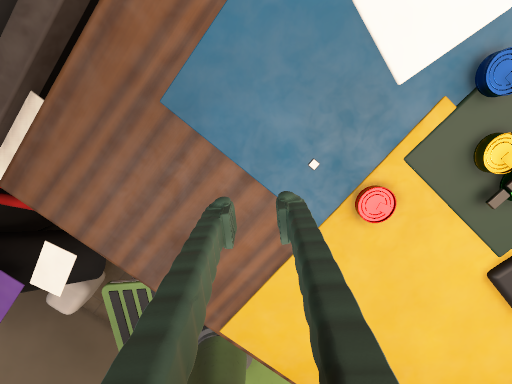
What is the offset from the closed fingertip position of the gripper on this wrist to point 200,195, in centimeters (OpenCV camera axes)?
(-9.5, -1.7, 17.1)

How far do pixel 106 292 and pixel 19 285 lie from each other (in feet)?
0.638

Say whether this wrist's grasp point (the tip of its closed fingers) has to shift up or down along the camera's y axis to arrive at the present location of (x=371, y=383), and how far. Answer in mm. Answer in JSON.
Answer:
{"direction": "down", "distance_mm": 25}

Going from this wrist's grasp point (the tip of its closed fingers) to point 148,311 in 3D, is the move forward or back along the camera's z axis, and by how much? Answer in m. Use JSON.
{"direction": "back", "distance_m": 0.140}

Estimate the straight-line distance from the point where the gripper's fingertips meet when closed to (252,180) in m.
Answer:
0.169

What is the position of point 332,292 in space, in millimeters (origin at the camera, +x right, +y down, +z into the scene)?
(30, 40, 93)

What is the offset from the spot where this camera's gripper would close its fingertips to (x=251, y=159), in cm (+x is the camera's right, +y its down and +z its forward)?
(-0.7, -7.6, 15.0)

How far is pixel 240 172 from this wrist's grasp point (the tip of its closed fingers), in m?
0.172

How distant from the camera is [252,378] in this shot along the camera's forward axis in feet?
2.496

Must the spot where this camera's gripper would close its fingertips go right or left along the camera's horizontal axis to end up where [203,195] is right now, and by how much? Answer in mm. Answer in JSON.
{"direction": "left", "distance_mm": 90}

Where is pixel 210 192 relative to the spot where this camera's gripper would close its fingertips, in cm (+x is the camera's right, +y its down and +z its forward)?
(-7.8, -2.2, 17.0)

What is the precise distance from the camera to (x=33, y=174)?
40.2 centimetres

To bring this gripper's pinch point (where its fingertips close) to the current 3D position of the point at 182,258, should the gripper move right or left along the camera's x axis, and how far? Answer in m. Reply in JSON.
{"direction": "left", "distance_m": 0.041}

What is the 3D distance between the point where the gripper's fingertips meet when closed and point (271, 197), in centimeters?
17.2

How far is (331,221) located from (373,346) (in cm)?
34.6

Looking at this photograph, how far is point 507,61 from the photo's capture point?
323mm

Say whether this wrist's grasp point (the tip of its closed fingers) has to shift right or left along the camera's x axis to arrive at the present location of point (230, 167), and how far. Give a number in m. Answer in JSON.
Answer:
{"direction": "left", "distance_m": 0.042}

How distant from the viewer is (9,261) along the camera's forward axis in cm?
66.0

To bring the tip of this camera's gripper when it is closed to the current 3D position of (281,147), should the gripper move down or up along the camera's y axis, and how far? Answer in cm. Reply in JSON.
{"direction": "up", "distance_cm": 9.4}

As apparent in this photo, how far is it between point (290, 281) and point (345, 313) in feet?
1.213
